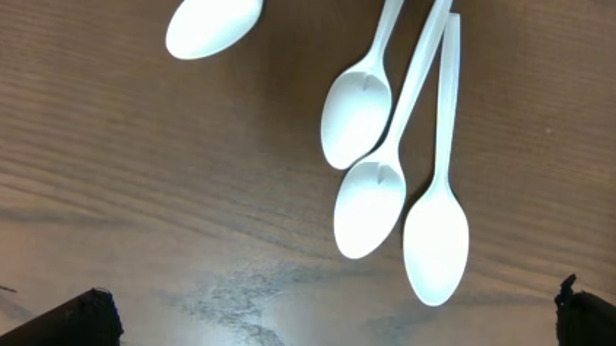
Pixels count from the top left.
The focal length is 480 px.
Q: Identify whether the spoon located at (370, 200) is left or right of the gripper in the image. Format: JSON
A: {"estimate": "right"}
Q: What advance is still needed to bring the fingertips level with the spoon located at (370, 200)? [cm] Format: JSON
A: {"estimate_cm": 16.1}
